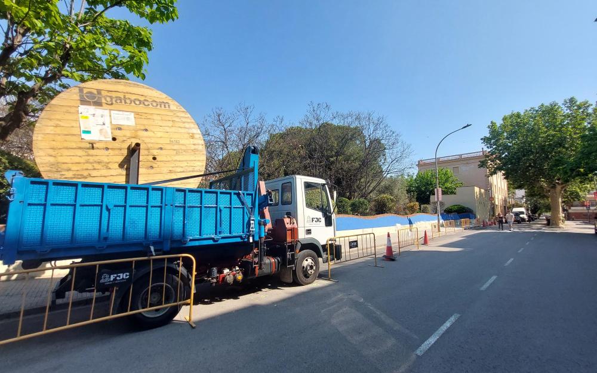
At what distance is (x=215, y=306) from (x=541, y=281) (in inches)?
309

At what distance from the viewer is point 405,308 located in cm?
517

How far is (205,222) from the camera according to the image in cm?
501

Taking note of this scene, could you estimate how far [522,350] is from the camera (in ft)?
11.8

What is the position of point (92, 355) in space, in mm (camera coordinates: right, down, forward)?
(-2650, 2177, 3645)

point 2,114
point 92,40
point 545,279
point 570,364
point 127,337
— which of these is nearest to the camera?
point 570,364

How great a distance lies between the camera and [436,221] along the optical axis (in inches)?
1035

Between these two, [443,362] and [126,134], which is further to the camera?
[126,134]

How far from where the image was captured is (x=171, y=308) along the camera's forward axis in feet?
15.2

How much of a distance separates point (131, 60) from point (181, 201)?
437cm

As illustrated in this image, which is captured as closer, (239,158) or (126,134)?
(126,134)

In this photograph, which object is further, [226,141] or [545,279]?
[226,141]

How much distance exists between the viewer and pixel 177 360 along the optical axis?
135 inches

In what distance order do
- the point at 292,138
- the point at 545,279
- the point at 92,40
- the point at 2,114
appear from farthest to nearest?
the point at 292,138 > the point at 2,114 > the point at 545,279 > the point at 92,40

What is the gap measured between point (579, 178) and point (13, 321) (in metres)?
37.2

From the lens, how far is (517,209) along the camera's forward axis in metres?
46.1

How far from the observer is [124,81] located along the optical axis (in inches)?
191

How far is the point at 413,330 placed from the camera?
4148mm

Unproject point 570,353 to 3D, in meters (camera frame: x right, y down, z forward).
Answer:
(3.34, 2.06, 3.48)

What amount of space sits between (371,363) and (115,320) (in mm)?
4332

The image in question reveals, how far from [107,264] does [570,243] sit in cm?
2160

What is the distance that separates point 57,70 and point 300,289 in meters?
7.94

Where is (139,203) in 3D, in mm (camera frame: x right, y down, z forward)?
(-2426, 255, 4312)
